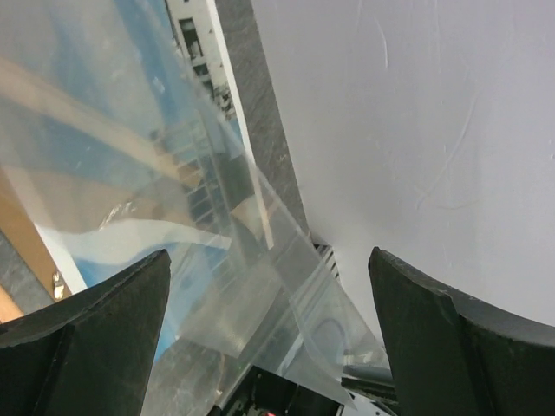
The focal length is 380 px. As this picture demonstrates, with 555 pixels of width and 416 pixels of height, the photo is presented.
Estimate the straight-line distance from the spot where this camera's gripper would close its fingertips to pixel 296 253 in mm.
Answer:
525

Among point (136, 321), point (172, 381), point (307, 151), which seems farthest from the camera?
point (307, 151)

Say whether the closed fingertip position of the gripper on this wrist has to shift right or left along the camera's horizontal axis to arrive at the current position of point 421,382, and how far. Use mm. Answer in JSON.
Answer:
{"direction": "right", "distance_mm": 41}

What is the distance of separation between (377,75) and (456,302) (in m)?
0.51

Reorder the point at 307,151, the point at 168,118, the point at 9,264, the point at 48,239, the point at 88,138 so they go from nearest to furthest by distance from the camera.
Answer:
the point at 9,264 → the point at 48,239 → the point at 88,138 → the point at 168,118 → the point at 307,151

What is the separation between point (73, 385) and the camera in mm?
74

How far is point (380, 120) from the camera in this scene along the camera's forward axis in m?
0.58

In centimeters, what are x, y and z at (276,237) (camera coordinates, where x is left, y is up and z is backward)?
(0.2, -4.7, -61.3)

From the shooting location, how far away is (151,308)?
123 mm

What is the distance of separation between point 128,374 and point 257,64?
0.52 metres

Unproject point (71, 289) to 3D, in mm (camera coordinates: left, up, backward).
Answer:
(189, -75, -341)

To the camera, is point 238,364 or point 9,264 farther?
point 238,364

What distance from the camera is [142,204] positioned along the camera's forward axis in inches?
15.71

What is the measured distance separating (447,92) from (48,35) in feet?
1.55

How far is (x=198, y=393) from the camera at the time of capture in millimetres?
489

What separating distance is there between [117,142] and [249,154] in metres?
0.21

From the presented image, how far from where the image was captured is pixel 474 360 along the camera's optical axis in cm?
7.5

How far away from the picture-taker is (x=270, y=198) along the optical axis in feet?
1.95

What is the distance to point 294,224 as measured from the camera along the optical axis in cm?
65.9

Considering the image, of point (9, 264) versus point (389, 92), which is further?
point (389, 92)

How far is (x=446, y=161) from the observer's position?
0.57m

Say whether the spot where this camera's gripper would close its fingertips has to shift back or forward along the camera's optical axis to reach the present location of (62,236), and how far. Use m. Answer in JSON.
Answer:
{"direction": "forward", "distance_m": 0.183}

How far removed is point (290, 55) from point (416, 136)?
0.23 meters

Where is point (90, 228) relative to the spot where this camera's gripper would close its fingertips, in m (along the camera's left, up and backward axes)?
(0.174, 0.000, -0.204)

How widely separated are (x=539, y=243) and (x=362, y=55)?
1.272 ft

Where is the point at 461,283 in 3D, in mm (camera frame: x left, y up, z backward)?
(-331, -136, -673)

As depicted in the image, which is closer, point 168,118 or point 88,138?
point 88,138
